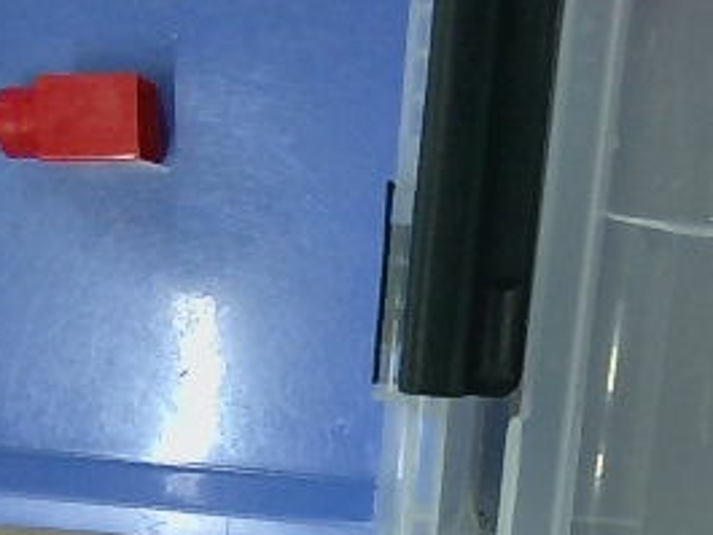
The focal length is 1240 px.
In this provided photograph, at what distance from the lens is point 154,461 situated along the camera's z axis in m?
0.503

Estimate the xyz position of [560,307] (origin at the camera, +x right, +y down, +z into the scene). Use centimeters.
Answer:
(5.3, 1.0, 32.1)

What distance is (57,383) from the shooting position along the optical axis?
0.505 metres

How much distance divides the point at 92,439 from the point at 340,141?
155 mm

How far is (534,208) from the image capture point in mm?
319

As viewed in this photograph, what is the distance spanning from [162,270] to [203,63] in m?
0.081

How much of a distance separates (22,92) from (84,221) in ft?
0.174

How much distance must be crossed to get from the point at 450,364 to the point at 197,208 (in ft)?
0.679

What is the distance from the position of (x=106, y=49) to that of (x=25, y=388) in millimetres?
136

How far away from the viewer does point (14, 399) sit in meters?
0.506

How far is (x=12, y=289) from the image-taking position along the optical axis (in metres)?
0.505

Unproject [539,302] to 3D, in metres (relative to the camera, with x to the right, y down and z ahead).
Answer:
(0.047, 0.009, 0.321)

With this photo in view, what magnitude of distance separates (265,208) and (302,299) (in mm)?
38

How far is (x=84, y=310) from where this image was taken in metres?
0.502

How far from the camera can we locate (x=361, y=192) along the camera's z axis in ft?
1.609

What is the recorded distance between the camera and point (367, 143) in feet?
1.606

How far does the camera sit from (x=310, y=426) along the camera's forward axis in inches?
19.52

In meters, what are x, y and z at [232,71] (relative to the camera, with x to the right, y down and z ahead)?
(-0.047, -0.075, 0.493)
